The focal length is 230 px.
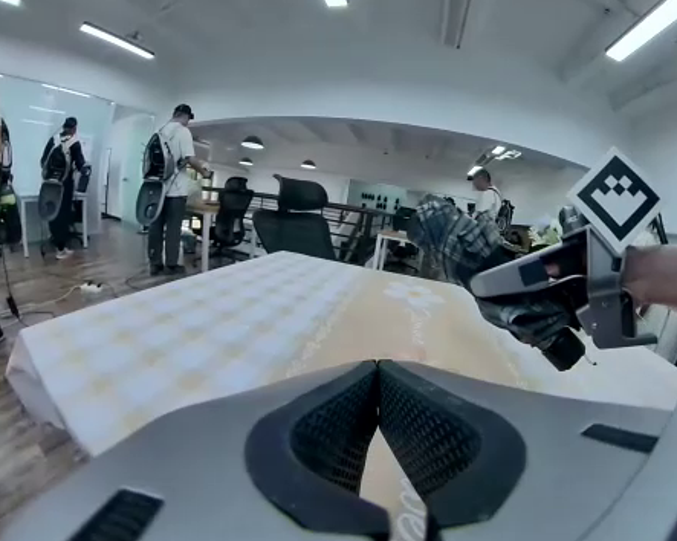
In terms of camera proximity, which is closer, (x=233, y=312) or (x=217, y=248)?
(x=233, y=312)

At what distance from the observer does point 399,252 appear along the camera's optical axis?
15.176 feet

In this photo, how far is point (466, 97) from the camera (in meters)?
2.44

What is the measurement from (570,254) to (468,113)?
3.63m

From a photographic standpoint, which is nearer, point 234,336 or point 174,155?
point 234,336

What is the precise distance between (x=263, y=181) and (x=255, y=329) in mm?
6478

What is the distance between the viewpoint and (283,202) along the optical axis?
1.21 meters

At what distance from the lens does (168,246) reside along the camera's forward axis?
2.46m

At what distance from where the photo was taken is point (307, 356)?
0.34 m

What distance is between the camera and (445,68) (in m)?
2.40

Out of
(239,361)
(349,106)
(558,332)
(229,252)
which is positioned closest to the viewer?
(558,332)

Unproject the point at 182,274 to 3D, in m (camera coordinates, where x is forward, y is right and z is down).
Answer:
(2.648, -1.921, 0.067)

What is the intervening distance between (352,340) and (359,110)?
11.689 feet

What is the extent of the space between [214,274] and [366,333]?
1.359 feet

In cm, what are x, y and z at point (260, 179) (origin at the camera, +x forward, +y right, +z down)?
(602.1, -219.4, -245.8)

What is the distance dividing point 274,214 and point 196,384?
106.2 centimetres

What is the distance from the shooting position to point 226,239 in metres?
3.23

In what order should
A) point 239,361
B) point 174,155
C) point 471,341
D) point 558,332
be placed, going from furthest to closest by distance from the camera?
point 174,155 → point 471,341 → point 239,361 → point 558,332

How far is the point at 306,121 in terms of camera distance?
3378 mm

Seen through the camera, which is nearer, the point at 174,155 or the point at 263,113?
the point at 174,155

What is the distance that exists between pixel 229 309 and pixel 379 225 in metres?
4.40

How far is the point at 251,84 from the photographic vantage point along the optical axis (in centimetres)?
328.4

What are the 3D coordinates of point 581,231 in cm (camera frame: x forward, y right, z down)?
(11.3, 17.9, -2.7)
